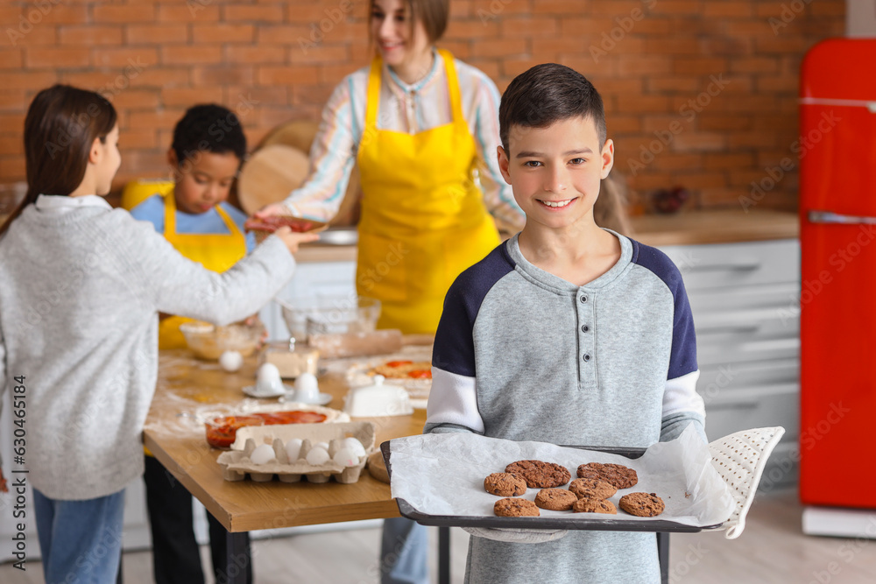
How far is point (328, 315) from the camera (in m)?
2.205
